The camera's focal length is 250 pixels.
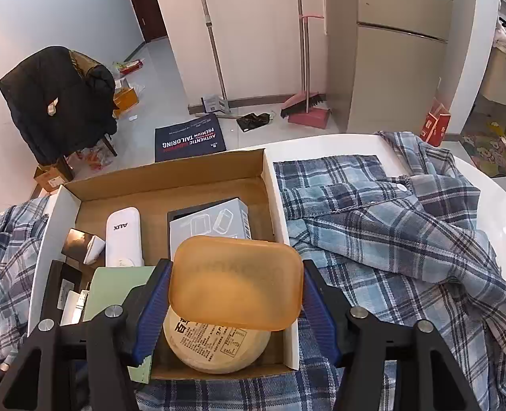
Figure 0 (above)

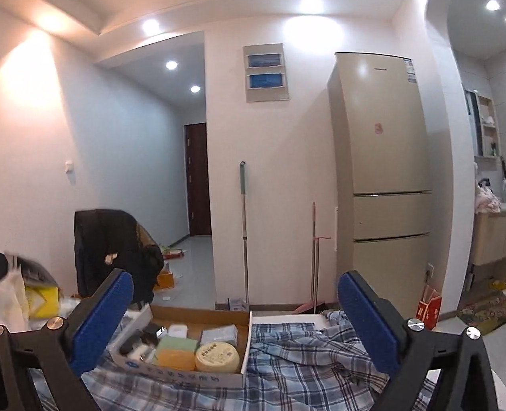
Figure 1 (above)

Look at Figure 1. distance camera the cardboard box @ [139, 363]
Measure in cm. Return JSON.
{"estimate_cm": 31.1}
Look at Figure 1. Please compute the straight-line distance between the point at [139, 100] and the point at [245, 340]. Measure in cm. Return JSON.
{"estimate_cm": 335.0}
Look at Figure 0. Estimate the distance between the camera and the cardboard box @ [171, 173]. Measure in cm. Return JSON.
{"estimate_cm": 23.1}
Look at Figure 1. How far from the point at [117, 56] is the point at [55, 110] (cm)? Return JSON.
{"estimate_cm": 87.4}
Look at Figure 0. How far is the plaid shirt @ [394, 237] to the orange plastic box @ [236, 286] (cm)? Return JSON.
{"estimate_cm": 15.6}
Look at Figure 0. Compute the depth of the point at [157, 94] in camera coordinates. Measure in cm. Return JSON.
{"estimate_cm": 188.1}
